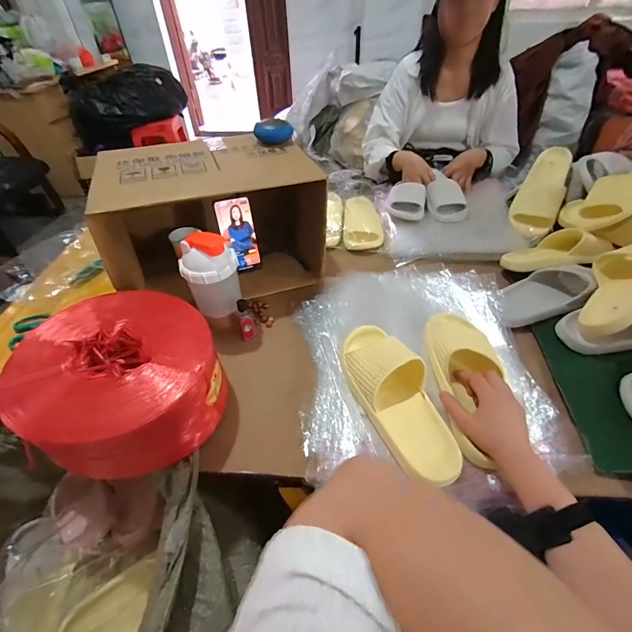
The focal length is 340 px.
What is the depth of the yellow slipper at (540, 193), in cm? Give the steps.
Edge pixels: (566, 147), (522, 236)
True span parallel to the image plane ~ 24.9 cm
Span in pixels = sqrt((566 - 522)**2 + (236 - 147)**2) = 99 px
Distance from the camera = focal length * true span / span in pixels = 340 * 24.9 / 99 = 85.5 cm
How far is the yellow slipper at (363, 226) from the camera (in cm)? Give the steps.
Edge pixels: (363, 196), (363, 250)
True span parallel to the image plane ~ 14.6 cm
Span in pixels = 250 - 196 = 54 px
Distance from the camera = focal length * true span / span in pixels = 340 * 14.6 / 54 = 91.9 cm
